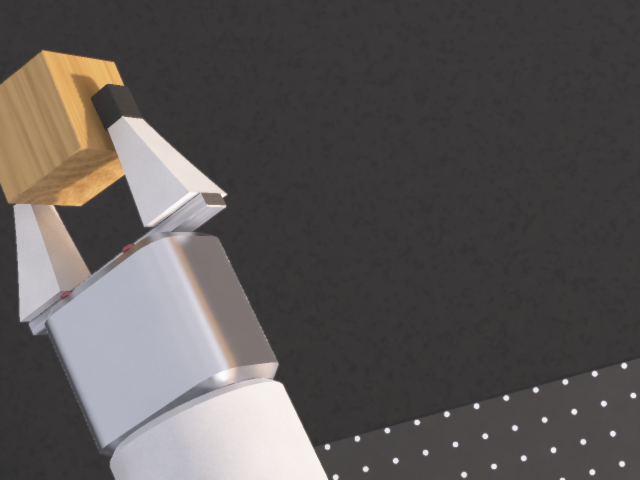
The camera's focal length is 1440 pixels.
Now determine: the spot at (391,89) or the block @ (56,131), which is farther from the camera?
The spot at (391,89)

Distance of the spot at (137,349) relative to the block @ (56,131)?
0.09 m

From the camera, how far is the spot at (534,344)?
1.53 m

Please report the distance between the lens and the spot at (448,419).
0.91 m

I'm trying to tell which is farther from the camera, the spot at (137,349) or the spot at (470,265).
The spot at (470,265)

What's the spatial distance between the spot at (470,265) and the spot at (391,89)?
0.21 m

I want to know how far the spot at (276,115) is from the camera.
1.57 m

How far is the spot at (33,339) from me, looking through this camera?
1.53 m

